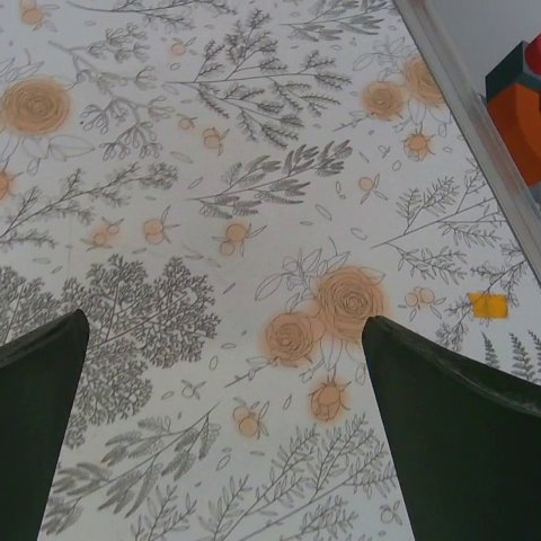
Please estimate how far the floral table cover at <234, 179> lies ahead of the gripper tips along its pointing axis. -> The floral table cover at <234, 179> is 13.1 centimetres ahead.
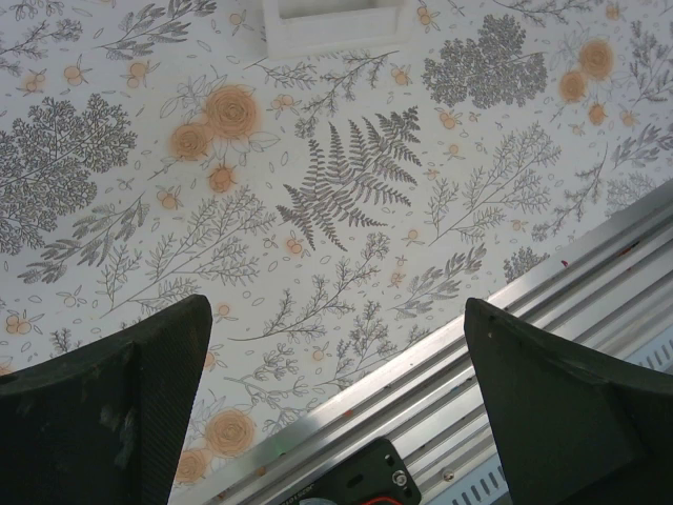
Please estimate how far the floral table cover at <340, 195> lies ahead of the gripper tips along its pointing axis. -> The floral table cover at <340, 195> is 18.9 centimetres ahead.
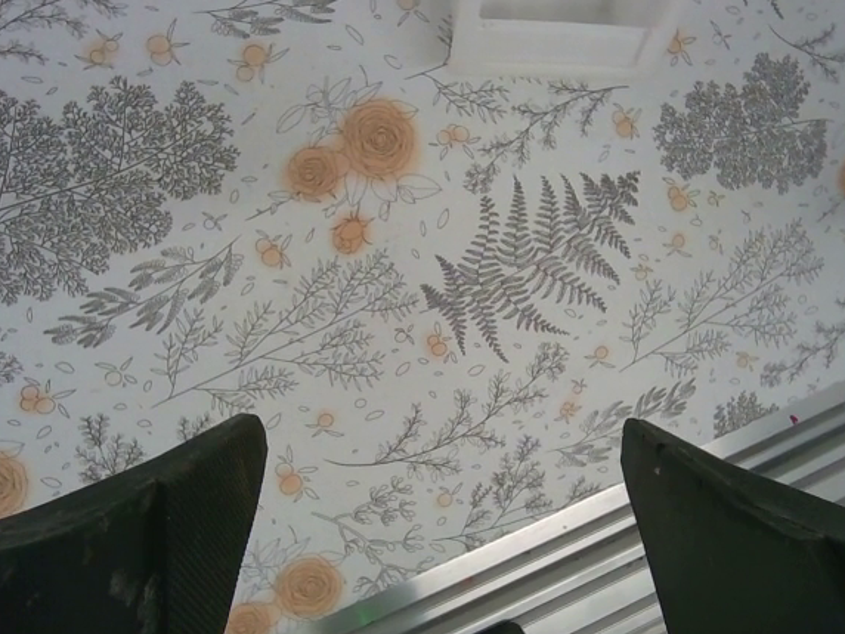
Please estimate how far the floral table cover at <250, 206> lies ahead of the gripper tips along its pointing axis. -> The floral table cover at <250, 206> is 18.4 centimetres ahead.
